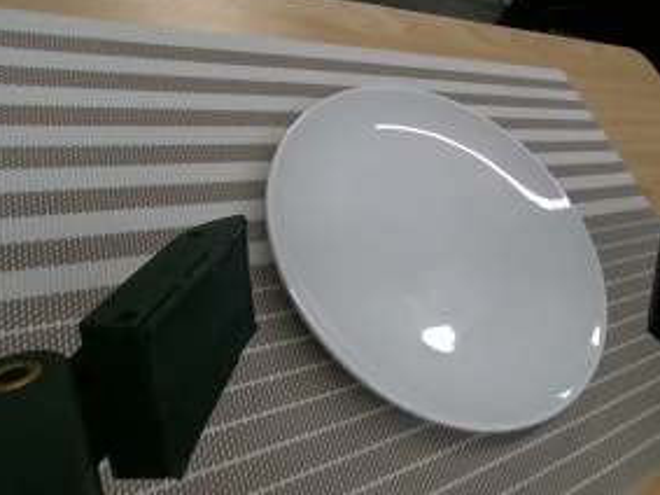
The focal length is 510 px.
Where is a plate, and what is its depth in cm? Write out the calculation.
Pixel: (434, 246)
Opposite edges: (297, 120), (574, 397)
Size in the image = sqrt((574 - 297)**2 + (397 - 120)**2) = 392 px
Actual size ~ 19.5 cm
Depth = focal length * actual size / size in the image = 510 * 19.5 / 392 = 25.4 cm
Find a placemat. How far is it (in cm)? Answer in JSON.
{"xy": [101, 127], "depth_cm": 22.4}
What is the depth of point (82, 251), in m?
0.19
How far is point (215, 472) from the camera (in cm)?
17.6
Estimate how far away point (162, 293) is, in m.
0.07
